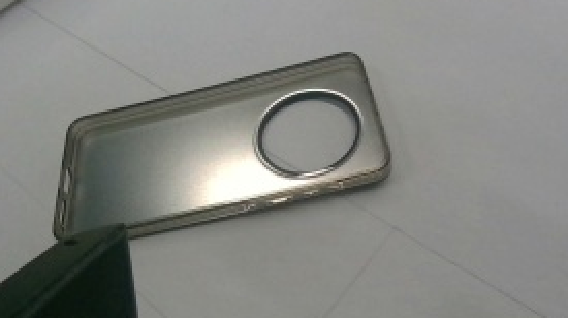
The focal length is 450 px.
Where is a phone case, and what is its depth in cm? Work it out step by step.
Pixel: (219, 143)
Edges: (59, 192), (378, 113)
Span in pixels = sqrt((378 - 59)^2 + (192 - 113)^2) = 329 px
Physical span: about 17.3 cm
Distance = focal length * physical span / span in pixels = 450 * 17.3 / 329 = 23.7 cm
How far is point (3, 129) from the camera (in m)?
0.266
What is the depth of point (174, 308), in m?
0.199
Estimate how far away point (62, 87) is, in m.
0.277
